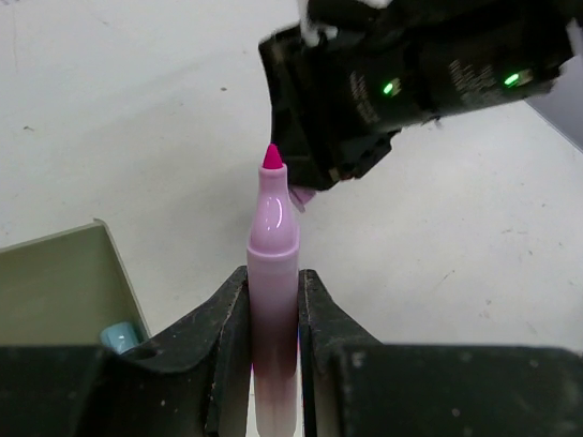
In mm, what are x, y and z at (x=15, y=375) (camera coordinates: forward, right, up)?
(33, -22, -12)

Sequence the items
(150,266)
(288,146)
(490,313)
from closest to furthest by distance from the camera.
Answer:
(288,146) < (150,266) < (490,313)

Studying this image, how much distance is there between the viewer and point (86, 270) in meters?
0.293

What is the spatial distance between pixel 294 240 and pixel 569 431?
8.4cm

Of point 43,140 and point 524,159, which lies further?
point 524,159

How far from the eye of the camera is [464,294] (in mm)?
437

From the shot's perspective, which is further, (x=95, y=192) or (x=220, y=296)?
(x=95, y=192)

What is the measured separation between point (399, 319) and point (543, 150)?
0.369 m

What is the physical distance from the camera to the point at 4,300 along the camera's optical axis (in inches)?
10.78

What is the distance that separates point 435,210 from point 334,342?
43.3 cm

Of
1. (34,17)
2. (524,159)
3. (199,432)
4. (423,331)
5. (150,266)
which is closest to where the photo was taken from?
(199,432)

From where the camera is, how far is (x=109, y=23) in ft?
1.644

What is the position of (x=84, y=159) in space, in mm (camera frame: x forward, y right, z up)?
(405, -199, 57)

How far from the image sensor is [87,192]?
1.274ft

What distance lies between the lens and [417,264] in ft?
1.445

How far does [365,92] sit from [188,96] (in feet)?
0.977

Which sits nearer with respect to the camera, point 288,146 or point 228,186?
point 288,146

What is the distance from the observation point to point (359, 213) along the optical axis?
45.4 cm

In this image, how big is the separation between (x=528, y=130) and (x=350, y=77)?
48.6cm

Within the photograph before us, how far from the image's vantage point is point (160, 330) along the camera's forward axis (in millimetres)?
344

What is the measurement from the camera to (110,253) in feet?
0.953

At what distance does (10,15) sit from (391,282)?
0.508 metres

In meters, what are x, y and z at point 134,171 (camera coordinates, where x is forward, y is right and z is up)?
(0.411, -0.153, 0.045)
